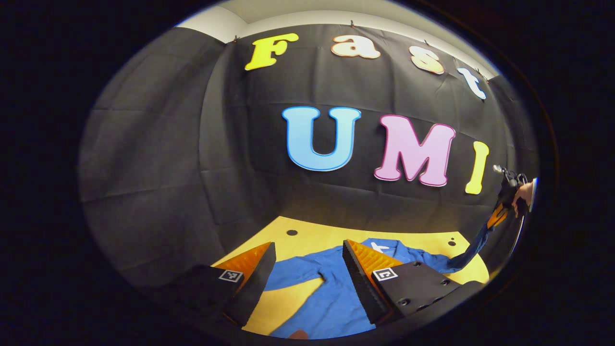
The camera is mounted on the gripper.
1. Pick the farther one: point [231, 125] or the cardigan near [337, 288].
Point [231, 125] is the more distant one.
2. So how far is the cardigan near [337, 288] from the table near [302, 230] in centimetres?
My estimate is 40.9 cm.
3. How far into the scene is the table near [302, 230], counting from the camera in centimetres?
The depth is 70.3 cm.
4. From where the camera is, is point [333, 186] the more distant one compared to point [340, 261]? Answer yes or no.
yes
5. How far apart are point [333, 186] and point [340, 261] in real space, point to point in centimetres?
Looks like 36.3 cm.
6. Nearer to camera: point [367, 108], or point [267, 103]?
Point [367, 108] is nearer the lens.
